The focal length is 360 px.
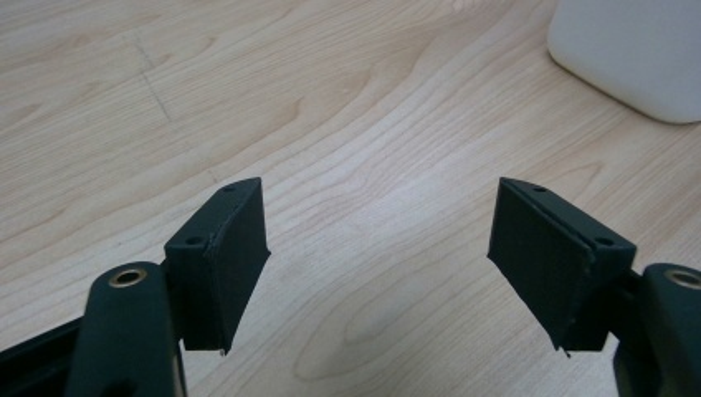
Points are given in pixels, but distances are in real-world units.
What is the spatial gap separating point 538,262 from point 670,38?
164 mm

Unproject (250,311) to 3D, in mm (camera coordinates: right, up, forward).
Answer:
(-40, -45, 143)

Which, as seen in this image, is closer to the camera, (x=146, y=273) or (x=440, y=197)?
(x=146, y=273)

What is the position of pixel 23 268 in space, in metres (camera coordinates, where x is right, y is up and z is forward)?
(-0.143, -0.031, 0.156)

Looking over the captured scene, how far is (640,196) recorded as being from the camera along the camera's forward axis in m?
0.169

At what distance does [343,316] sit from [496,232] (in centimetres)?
6.8

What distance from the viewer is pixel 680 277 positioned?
2.63 inches

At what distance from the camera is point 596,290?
72mm

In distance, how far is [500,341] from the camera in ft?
0.441

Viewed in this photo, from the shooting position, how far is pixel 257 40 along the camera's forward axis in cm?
25.2

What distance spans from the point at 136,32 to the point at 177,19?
0.103ft

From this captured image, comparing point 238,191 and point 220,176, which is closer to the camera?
point 238,191

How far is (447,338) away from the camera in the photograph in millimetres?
136

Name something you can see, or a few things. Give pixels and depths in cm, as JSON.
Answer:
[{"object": "bin", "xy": [637, 50], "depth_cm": 18.3}]

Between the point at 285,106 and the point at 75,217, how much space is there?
120 mm

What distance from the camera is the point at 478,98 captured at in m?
0.210

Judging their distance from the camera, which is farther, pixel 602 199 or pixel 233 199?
pixel 602 199

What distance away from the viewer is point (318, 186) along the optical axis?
178mm
